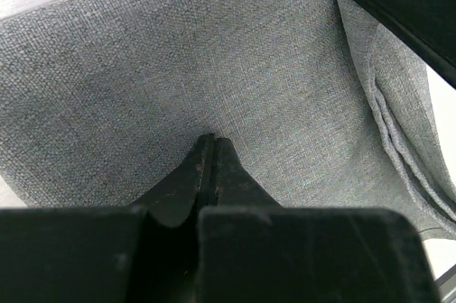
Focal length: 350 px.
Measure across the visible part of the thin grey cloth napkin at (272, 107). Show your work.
Physical size ≈ 17.8 cm
Edge pixels: (6, 179), (424, 67)
Size in pixels = √((424 − 6)² + (179 − 67)²) = 433 px
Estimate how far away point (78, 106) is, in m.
0.118
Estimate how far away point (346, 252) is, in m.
0.030
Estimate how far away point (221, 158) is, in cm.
11.2
